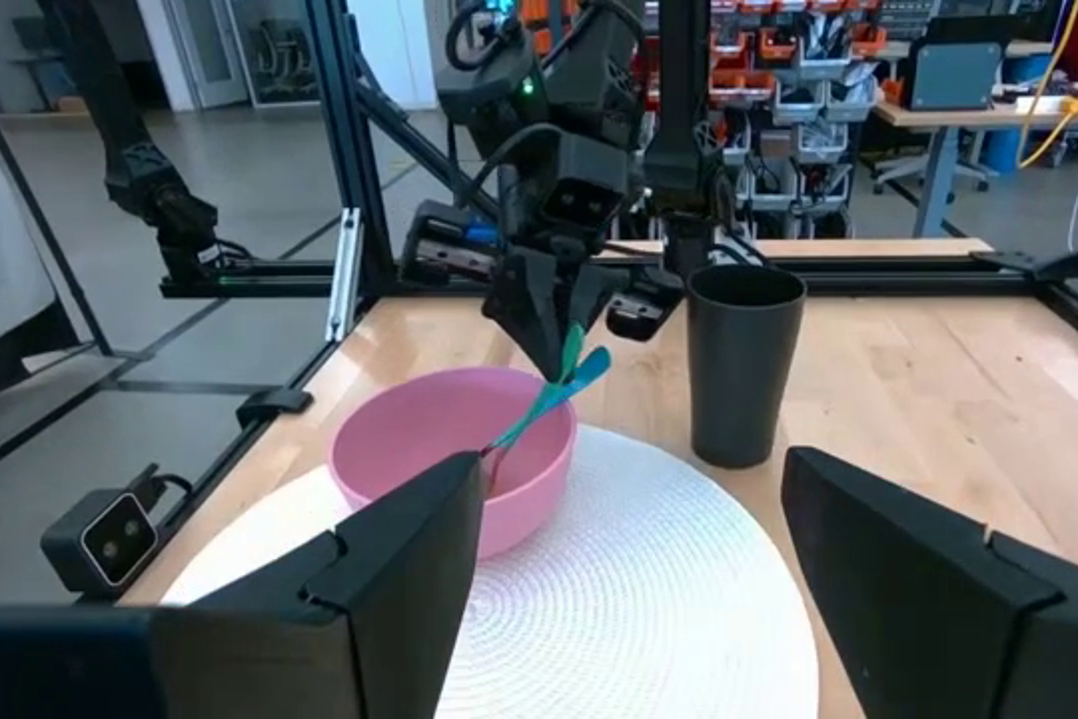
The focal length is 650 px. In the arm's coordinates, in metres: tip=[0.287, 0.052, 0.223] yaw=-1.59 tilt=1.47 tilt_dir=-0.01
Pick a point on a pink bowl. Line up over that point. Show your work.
Pink bowl: at (402, 432)
Where the gripper would land: below the picture
Error right in the picture ≈ -0.134 m
Error up in the picture ≈ 0.279 m
Picture right, in the arm's axes = (cos(yaw), sin(yaw)) = (cos(-1.59), sin(-1.59)) = (-0.019, -1.000)
Picture up, in the arm's axes = (-sin(yaw), cos(yaw)) = (1.000, -0.019)
Move = error right × picture right + error up × picture up = -0.134 × (-0.019, -1.000) + 0.279 × (1.000, -0.019) = (0.282, 0.129) m
Target = tip + move = (0.287, 0.052) + (0.282, 0.129) = (0.569, 0.181) m
Length of the move = √(0.282² + 0.129²) = 0.310 m
Lined up already (within 0.02 m)? 0.310 ≥ 0.02, so no
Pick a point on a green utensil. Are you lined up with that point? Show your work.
Green utensil: at (571, 350)
Where the gripper would land: below the picture
Error right in the picture ≈ -0.015 m
Error up in the picture ≈ 0.249 m
Picture right, in the arm's axes = (cos(yaw), sin(yaw)) = (cos(-1.59), sin(-1.59)) = (-0.019, -1.000)
Picture up, in the arm's axes = (-sin(yaw), cos(yaw)) = (1.000, -0.019)
Move = error right × picture right + error up × picture up = -0.015 × (-0.019, -1.000) + 0.249 × (1.000, -0.019) = (0.249, 0.010) m
Target = tip + move = (0.287, 0.052) + (0.249, 0.010) = (0.536, 0.062) m
Length of the move = √(0.249² + 0.010²) = 0.249 m
Lined up (within 0.02 m)? 0.249 ≥ 0.02, so no
